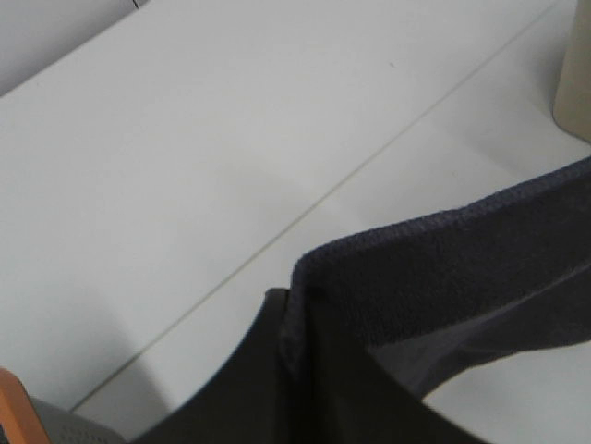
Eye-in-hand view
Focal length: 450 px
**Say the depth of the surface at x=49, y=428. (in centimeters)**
about 34.2 centimeters

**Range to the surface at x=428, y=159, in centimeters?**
about 55.6 centimeters

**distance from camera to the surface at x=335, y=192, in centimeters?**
about 55.8 centimeters

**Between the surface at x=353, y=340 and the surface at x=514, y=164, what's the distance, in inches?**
about 19.9 inches

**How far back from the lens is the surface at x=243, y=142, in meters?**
about 0.635 meters

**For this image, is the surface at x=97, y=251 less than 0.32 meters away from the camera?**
no

